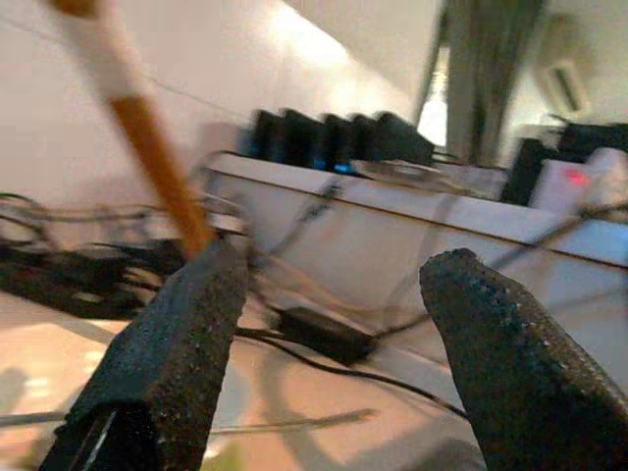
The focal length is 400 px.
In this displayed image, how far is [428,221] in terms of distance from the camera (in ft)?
1.615

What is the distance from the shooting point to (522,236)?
399mm

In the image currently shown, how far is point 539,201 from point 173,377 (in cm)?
48.2

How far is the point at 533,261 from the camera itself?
1.355 feet

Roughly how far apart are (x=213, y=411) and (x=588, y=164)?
46.8 centimetres

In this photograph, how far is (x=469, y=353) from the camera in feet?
0.260

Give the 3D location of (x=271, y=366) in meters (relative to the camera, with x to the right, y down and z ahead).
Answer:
(-0.046, 0.150, 0.445)

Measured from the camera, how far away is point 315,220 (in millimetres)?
631

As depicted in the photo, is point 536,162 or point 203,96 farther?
point 203,96

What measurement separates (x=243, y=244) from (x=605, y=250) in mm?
499

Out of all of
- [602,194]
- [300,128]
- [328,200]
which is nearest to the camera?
[602,194]

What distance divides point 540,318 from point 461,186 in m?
0.417

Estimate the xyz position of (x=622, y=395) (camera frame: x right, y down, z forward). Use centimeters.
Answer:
(4.5, 2.4, 5.7)

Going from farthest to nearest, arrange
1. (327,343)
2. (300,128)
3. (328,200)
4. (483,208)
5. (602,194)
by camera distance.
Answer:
1. (300,128)
2. (328,200)
3. (327,343)
4. (483,208)
5. (602,194)

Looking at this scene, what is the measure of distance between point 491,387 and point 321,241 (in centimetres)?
54.6

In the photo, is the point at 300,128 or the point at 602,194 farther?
the point at 300,128

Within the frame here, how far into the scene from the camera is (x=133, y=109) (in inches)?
5.10

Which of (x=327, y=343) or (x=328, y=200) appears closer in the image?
(x=327, y=343)

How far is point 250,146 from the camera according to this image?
0.846 meters

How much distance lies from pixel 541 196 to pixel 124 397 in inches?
19.28

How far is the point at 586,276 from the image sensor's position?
37.9 cm

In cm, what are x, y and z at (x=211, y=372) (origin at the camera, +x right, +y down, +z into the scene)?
(-1.8, 2.5, 7.1)

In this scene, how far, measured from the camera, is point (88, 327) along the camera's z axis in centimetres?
28.4
